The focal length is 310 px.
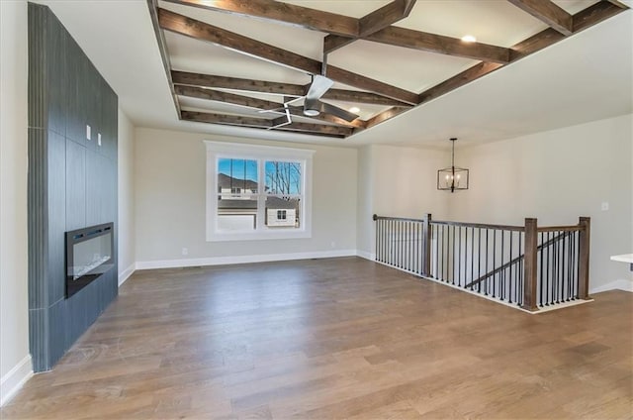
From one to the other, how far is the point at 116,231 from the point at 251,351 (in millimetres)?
2558

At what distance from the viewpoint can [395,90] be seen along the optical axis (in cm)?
370

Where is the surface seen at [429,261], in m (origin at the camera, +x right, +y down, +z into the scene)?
(1.84, 0.83, 4.96)

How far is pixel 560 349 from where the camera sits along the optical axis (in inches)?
100

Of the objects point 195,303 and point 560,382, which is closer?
point 560,382

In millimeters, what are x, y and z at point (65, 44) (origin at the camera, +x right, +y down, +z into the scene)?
(-1954, -1291, 2377)

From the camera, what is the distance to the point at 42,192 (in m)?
2.12

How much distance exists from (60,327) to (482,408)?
301 centimetres

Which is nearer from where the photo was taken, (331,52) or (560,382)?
(560,382)

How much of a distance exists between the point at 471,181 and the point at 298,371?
6048 millimetres

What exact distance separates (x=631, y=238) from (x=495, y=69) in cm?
351

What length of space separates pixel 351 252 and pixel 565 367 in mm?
4787

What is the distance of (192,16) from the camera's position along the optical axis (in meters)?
2.39

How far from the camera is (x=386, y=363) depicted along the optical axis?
2318mm

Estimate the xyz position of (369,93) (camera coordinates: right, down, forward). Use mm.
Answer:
(696, -1528, 4012)

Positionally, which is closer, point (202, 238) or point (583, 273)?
point (583, 273)

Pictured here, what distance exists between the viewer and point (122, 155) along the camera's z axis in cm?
431

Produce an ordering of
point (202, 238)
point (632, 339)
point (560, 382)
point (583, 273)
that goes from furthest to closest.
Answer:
point (202, 238) → point (583, 273) → point (632, 339) → point (560, 382)

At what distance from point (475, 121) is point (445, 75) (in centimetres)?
152

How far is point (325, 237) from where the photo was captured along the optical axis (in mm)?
6711

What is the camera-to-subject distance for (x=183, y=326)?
295 cm

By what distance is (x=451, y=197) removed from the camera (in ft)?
23.7

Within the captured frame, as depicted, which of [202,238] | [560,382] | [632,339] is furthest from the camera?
[202,238]
